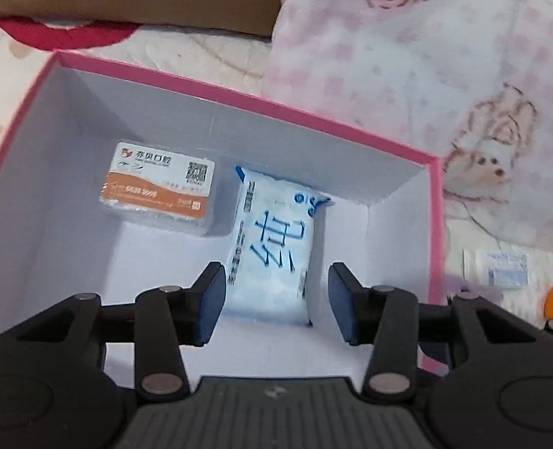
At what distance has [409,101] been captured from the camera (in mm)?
280

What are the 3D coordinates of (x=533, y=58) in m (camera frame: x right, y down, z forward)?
(0.218, -0.135, 0.254)

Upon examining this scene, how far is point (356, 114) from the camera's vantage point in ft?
0.933

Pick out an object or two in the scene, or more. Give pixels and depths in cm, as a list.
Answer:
- pink box (246, 101): 24.6 cm
- orange-and-white card case (164, 195): 27.8 cm
- wipes packet (275, 260): 29.3 cm
- small sachet (496, 271): 35.6 cm

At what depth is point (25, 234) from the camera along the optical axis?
0.828ft

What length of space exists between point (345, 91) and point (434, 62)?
0.076 meters

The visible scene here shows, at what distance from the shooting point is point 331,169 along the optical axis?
0.310m

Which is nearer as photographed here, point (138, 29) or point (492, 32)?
point (492, 32)

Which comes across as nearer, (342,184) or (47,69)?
(47,69)

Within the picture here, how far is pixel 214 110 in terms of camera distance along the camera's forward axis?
25.8cm

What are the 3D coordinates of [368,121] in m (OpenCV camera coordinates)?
(0.071, -0.078, 0.286)

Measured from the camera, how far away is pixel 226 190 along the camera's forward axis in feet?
1.066

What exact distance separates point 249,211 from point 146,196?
0.257ft

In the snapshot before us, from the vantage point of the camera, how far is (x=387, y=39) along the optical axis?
263 millimetres

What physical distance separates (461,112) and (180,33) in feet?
0.940

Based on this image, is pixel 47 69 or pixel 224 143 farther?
pixel 224 143

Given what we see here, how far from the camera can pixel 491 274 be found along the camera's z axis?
13.91 inches

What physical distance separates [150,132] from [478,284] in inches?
13.18
